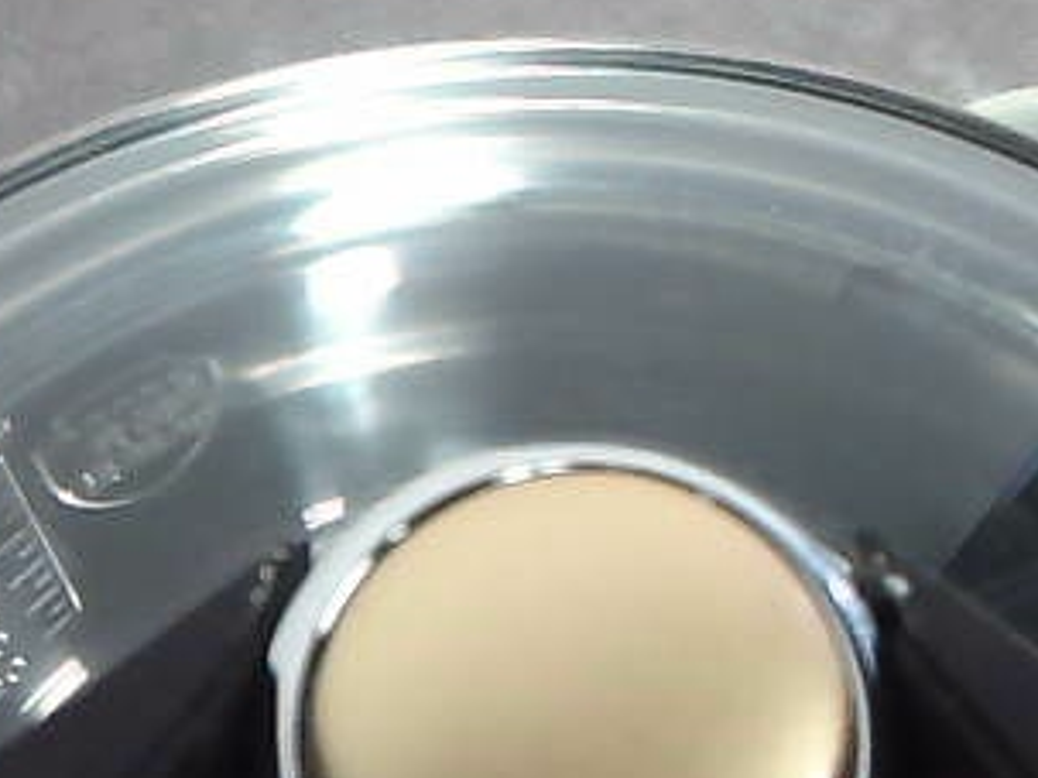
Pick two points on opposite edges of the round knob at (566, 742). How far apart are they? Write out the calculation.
Actual span ≈ 3.5 cm
Endpoints: (306, 742), (854, 742)
Span in pixels = 854 − 306 = 548 px
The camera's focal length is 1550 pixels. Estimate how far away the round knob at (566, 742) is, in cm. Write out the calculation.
Distance = focal length × actual span ÷ span in pixels = 1550 × 3.5 ÷ 548 = 9.9 cm
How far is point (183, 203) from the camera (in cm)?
17.9
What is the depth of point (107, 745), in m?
0.095
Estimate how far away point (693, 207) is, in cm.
18.1
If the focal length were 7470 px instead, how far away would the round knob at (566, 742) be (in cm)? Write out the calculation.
Distance = focal length × actual span ÷ span in pixels = 7470 × 3.5 ÷ 548 = 47.7 cm
